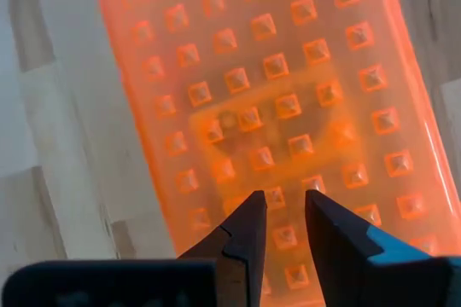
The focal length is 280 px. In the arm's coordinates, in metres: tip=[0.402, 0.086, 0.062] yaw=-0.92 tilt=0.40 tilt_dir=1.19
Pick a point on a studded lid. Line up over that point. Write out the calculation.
Studded lid: pixel (278, 174)
Spot straight below the gripper: (292, 196)
Error right in the picture ≈ -0.006 m
Error up in the picture ≈ 0.010 m
Picture right, in the arm's axes = (cos(yaw), sin(yaw)) = (cos(-0.92), sin(-0.92)) = (0.606, -0.796)
Picture up, in the arm's axes = (-sin(yaw), cos(yaw)) = (0.796, 0.606)
Move = error right · picture right + error up · picture up = -0.006 · (0.606, -0.796) + 0.010 · (0.796, 0.606) = (0.004, 0.011) m
Goal = tip + move = (0.402, 0.086) + (0.004, 0.011) = (0.406, 0.097) m
Length of the move = √(0.004² + 0.011²) = 0.012 m
Lined up already (within 0.02 m)? 0.012 < 0.02, so yes
